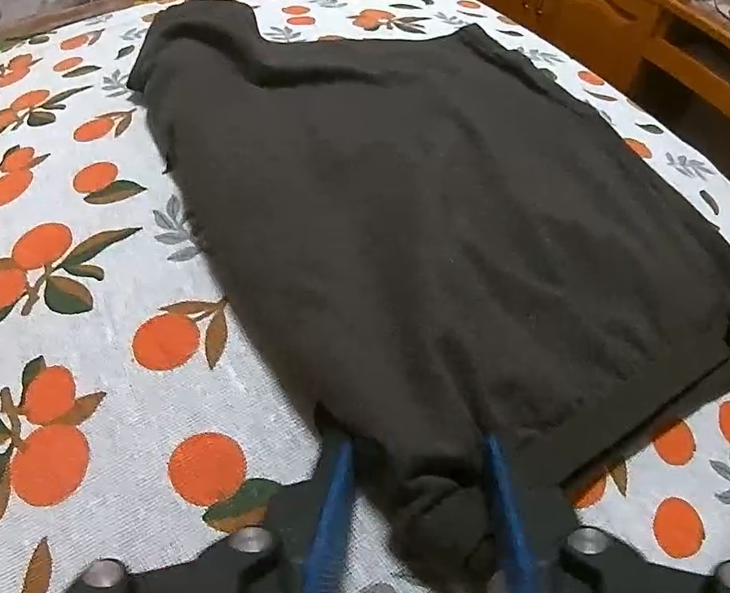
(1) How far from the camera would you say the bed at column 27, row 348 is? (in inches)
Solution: approximately 5 in
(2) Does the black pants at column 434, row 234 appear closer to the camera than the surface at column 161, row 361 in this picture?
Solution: no
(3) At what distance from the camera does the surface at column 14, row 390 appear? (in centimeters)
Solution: approximately 13 cm
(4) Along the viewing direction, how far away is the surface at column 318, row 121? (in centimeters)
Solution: approximately 21 cm
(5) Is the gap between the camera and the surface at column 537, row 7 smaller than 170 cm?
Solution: yes
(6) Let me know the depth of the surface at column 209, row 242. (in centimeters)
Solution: approximately 17 cm
